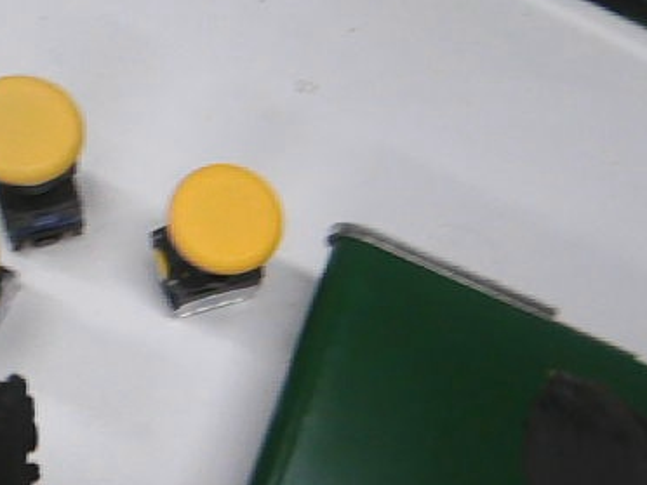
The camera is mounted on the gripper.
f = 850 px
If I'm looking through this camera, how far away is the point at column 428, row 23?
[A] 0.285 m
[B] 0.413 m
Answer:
B
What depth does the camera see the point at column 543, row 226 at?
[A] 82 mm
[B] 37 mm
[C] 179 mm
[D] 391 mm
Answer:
D
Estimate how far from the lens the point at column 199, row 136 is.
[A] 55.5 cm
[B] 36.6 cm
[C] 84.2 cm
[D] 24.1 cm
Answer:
B
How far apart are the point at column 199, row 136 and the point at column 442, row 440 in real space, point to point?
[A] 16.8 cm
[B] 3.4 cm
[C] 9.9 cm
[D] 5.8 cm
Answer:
A
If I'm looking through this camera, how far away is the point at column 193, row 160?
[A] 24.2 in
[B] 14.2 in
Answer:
B
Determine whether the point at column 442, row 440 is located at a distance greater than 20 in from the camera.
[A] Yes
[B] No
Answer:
B
